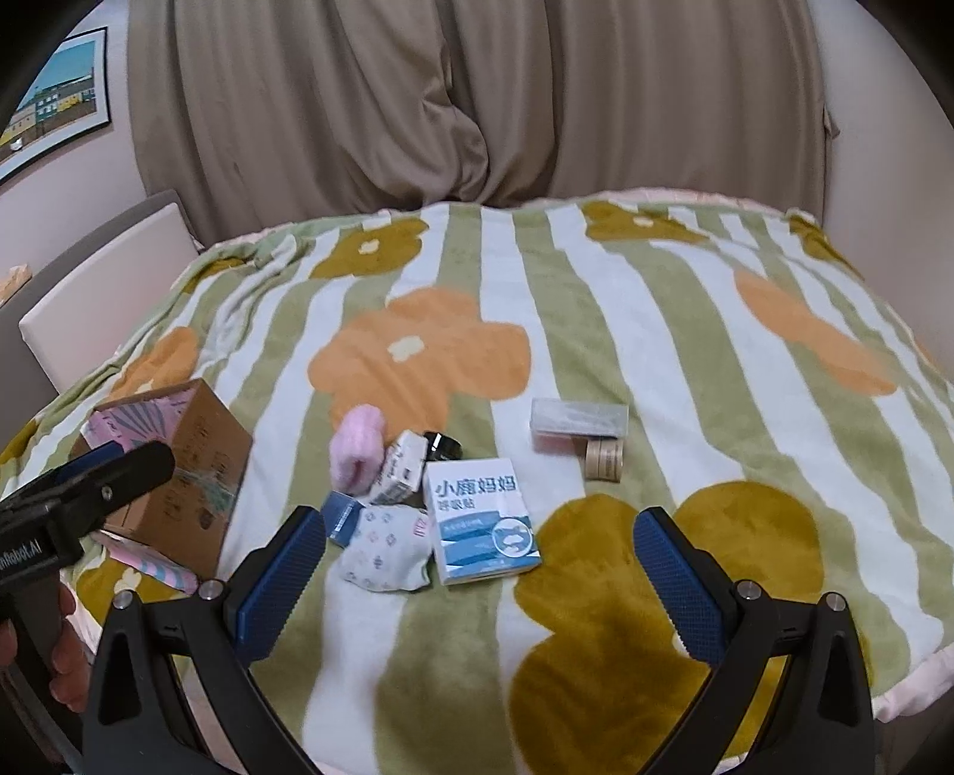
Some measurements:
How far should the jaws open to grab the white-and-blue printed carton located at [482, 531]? ~6.8 centimeters
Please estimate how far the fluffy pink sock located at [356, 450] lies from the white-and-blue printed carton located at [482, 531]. ~11.3 centimeters
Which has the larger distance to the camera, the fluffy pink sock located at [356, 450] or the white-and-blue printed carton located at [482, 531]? the fluffy pink sock
